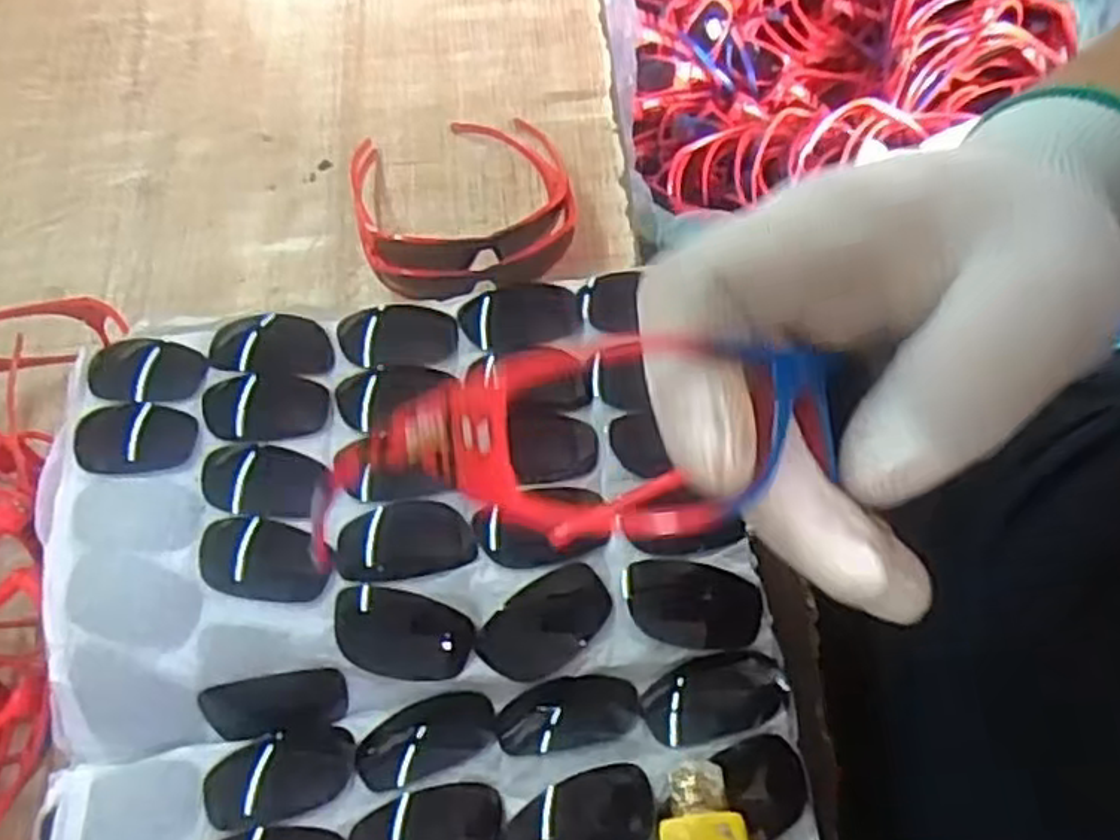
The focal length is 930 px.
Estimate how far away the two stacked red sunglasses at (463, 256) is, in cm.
57.9
